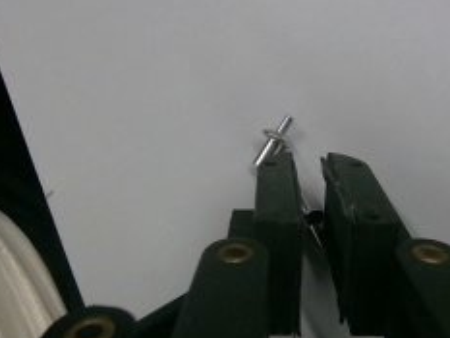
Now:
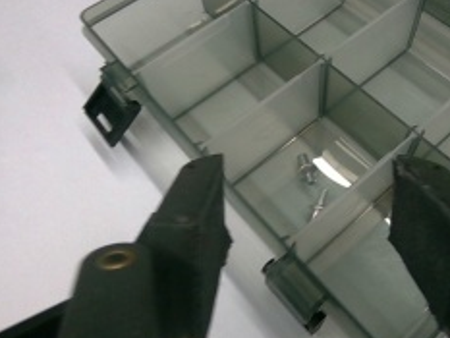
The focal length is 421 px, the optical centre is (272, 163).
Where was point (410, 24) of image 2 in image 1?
out of view
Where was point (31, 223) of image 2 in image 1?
out of view
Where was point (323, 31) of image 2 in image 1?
out of view
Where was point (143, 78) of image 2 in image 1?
out of view
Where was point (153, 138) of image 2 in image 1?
out of view
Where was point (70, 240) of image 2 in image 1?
out of view
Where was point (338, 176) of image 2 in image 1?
out of view
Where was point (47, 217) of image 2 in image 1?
out of view
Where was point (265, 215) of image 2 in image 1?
out of view
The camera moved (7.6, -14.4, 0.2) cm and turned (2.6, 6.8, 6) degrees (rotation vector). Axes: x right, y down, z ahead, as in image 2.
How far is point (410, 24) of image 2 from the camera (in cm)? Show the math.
Same point in image 1: out of view, so can't triangulate
Depth by eye: about 20.2 cm
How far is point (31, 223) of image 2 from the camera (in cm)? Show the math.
Same point in image 1: out of view, so can't triangulate
Depth by eye: about 19.0 cm
